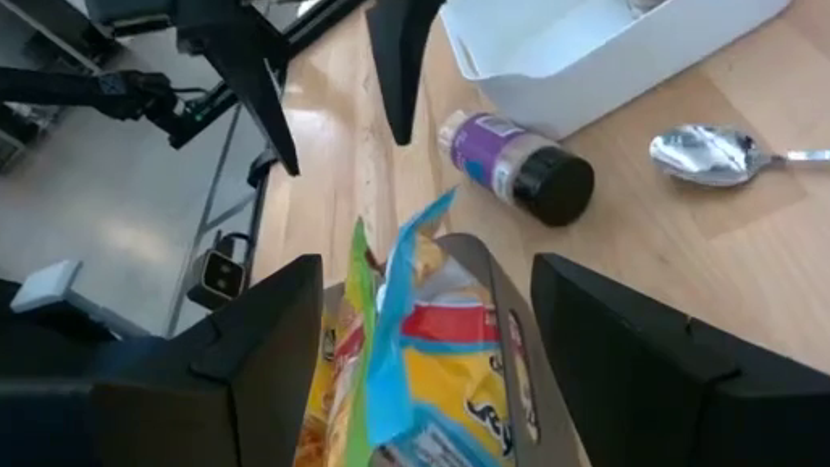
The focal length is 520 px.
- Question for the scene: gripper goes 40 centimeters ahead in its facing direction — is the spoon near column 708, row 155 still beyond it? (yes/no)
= no
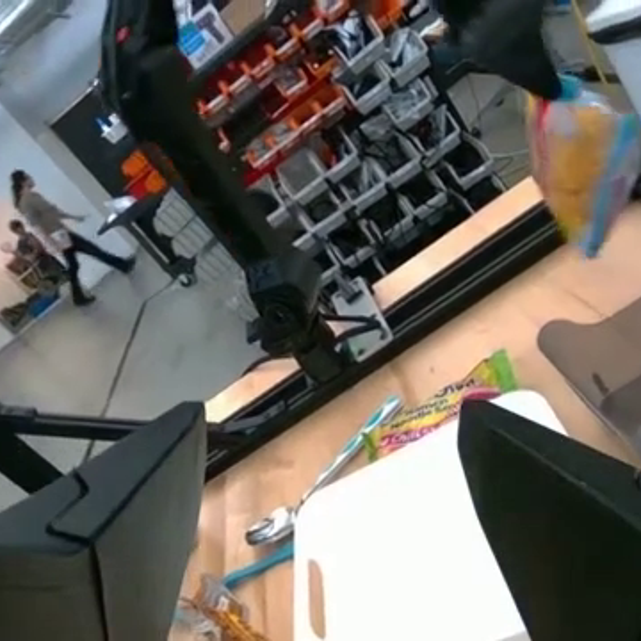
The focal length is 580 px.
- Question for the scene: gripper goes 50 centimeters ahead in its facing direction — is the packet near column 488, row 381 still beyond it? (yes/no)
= no
